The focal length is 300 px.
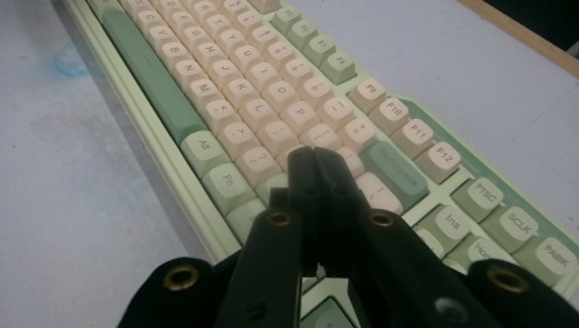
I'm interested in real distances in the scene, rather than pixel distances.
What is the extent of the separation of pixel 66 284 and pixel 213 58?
5.53 inches

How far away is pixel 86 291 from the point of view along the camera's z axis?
12.9 centimetres

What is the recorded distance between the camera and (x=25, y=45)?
204 mm

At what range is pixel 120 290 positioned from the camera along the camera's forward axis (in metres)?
0.13

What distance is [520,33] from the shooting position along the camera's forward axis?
0.36 m

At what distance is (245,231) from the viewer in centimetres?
12.7

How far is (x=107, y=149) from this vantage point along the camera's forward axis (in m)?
0.17

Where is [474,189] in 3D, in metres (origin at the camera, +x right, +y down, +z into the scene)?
(0.093, 0.013, 0.148)

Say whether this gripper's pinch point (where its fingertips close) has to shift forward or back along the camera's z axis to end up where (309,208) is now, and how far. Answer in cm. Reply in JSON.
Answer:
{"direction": "back", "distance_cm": 3.5}

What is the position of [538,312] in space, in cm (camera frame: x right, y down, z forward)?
(4.3, 2.6, 5.1)

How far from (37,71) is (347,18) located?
0.852ft

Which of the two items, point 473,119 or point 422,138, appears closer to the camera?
point 422,138

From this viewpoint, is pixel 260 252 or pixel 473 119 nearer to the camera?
pixel 260 252

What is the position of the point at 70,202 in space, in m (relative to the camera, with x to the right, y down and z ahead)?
(-0.111, 0.020, 0.150)

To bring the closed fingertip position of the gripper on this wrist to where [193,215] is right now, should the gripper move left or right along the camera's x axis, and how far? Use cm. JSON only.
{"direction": "left", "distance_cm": 5.3}

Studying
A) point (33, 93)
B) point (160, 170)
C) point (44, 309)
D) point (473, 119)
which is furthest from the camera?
point (473, 119)

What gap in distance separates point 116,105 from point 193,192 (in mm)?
94

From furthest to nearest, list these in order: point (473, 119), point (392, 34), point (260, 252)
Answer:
point (392, 34)
point (473, 119)
point (260, 252)

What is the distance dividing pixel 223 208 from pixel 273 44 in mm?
115

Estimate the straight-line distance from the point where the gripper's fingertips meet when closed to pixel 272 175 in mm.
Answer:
36

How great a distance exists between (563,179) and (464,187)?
0.430 feet

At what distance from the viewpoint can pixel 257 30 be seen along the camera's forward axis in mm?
199

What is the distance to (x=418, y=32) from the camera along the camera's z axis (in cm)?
30.3

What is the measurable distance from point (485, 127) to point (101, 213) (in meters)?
0.27

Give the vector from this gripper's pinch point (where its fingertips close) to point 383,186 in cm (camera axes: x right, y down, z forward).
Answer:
(3.8, 0.5, 3.5)

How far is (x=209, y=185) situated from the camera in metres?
0.14

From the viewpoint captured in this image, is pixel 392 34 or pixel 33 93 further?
pixel 392 34
